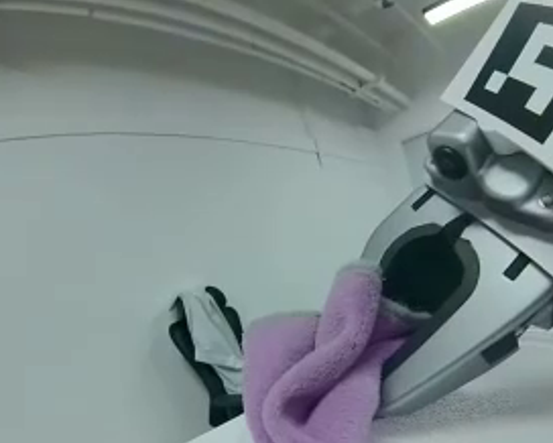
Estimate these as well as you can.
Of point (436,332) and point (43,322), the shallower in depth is point (436,332).
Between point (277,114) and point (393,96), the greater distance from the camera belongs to point (393,96).
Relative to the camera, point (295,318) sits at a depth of 0.15 m.
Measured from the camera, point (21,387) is 1.03 m away.
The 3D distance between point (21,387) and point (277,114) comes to 2.62 m.
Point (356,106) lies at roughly 3.71 m from the camera.
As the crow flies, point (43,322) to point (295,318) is 1.58 m.
